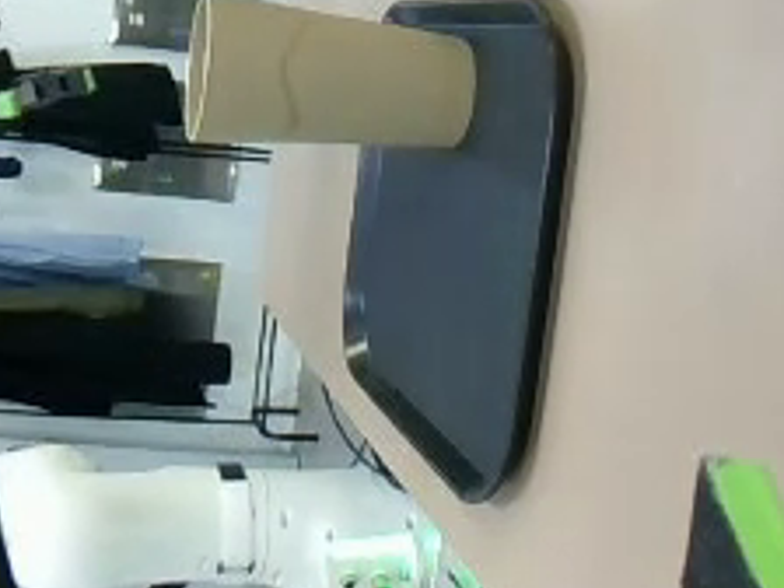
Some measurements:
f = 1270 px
Could you tell me whether the tan cup at 281,75 would fit into a gap 46 millimetres wide? Return a boolean.
Answer:
false
Quick question, how long is the tan cup at 281,75, in mm? No need to be exact. Tell me briefly.
Answer:
161 millimetres end to end.
What's the depth to the tan cup at 281,75, in mm? No need to be exact. Tell me briefly.
Answer:
Roughly 688 millimetres from the viewpoint.
